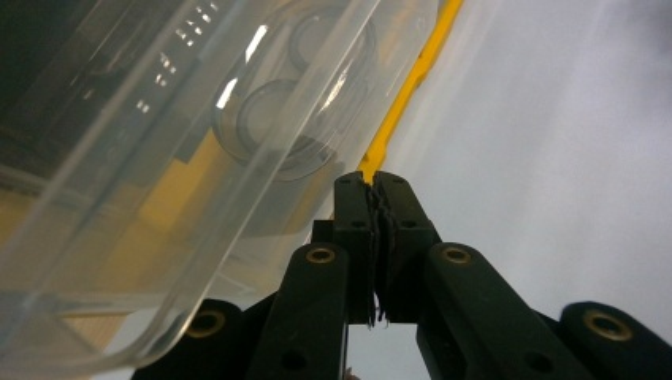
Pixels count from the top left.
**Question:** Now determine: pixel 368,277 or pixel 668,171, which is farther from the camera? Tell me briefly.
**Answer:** Out of pixel 368,277 and pixel 668,171, the one further from the camera is pixel 668,171.

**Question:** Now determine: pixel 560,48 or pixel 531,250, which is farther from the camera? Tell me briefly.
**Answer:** Out of pixel 560,48 and pixel 531,250, the one further from the camera is pixel 560,48.

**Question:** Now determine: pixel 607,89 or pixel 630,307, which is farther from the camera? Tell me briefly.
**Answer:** Out of pixel 607,89 and pixel 630,307, the one further from the camera is pixel 607,89.

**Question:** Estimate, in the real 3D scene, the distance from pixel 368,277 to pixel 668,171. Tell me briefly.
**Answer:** Pixel 668,171 lies at a distance from pixel 368,277 of about 347 mm.

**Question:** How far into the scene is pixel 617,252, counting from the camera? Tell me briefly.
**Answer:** Looking through the camera, pixel 617,252 is about 279 mm away.

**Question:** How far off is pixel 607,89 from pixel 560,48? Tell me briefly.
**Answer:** Measured in 3D, the distance from pixel 560,48 to pixel 607,89 is 61 mm.

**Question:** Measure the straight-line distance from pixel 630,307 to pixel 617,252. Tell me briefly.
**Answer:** The estimated distance from pixel 617,252 to pixel 630,307 is 43 mm.

